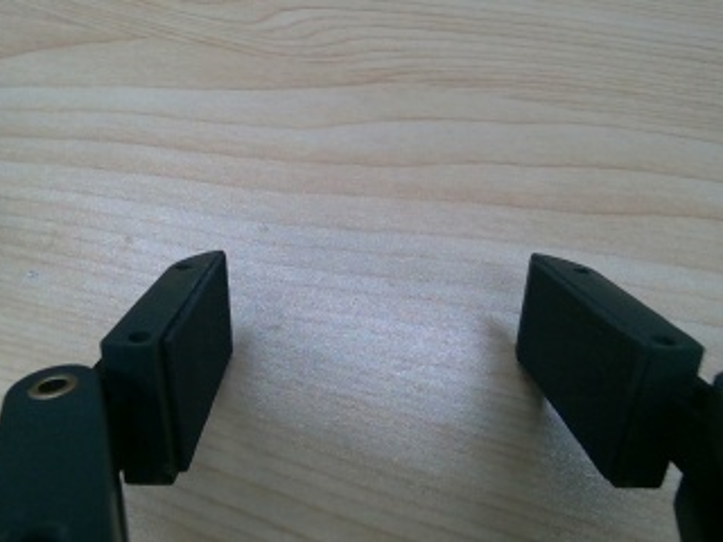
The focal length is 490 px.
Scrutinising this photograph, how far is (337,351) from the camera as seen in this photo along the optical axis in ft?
0.341

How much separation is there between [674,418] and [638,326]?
0.042 feet

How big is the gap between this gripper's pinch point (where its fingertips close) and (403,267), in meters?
0.012

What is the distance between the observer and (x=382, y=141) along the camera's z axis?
134 mm

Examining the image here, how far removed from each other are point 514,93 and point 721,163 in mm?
58

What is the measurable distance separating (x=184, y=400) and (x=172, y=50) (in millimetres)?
123

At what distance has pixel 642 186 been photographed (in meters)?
0.132

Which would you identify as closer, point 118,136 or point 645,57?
point 118,136

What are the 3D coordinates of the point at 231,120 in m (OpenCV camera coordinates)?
(-0.036, -0.042, 0.135)

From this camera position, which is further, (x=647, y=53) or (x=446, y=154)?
(x=647, y=53)

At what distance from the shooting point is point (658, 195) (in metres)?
0.131

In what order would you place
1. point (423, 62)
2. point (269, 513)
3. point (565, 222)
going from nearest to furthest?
point (269, 513)
point (565, 222)
point (423, 62)

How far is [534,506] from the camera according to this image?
0.298ft

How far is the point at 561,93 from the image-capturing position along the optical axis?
148 mm

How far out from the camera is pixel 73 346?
10.1 cm

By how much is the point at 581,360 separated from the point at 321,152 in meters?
0.084

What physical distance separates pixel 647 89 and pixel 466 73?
0.177ft

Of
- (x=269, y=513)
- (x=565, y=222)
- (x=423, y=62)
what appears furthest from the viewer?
(x=423, y=62)

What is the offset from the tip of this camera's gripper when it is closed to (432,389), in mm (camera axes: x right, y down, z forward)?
(12, 16, -12)

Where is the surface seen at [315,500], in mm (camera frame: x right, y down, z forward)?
(-9, 42, 89)

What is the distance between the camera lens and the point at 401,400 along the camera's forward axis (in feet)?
0.327

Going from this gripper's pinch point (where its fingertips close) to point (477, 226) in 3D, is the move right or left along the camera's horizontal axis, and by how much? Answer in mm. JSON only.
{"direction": "right", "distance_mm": 26}

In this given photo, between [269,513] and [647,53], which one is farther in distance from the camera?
[647,53]

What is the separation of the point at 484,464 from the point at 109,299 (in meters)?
0.087

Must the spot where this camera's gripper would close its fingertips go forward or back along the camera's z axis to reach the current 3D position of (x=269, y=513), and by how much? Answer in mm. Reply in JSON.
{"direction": "back", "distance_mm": 25}

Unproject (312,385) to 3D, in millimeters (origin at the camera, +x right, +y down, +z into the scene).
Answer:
(-10, 23, 100)

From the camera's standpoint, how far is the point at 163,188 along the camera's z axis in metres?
0.123
